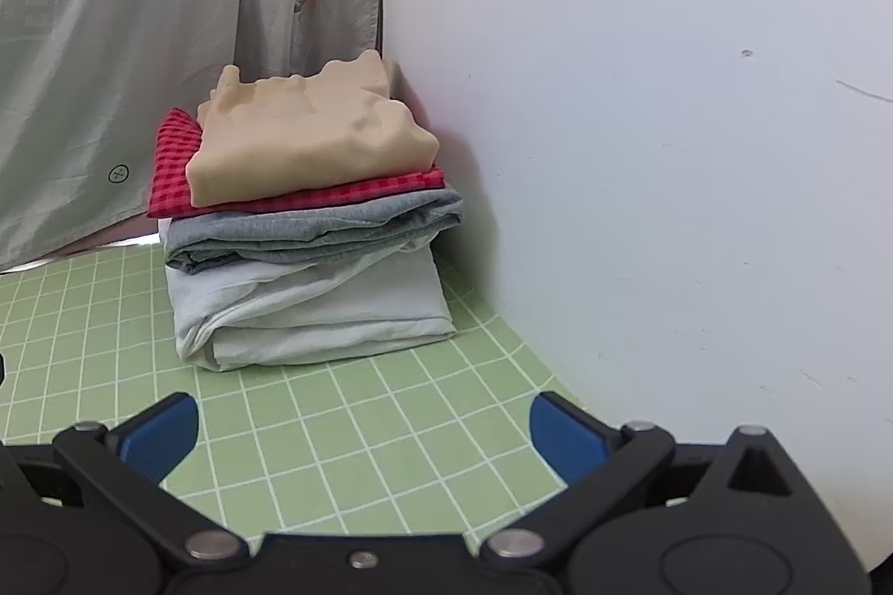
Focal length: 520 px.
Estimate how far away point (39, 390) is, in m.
0.409
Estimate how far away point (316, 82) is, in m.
0.522
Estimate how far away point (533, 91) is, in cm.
36.7
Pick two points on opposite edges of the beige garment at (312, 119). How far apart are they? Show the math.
Actual span ≈ 18.6 cm
Edge pixels: (202, 139), (404, 104)
Span in pixels = √((404 - 202)² + (139 - 104)²) = 205 px
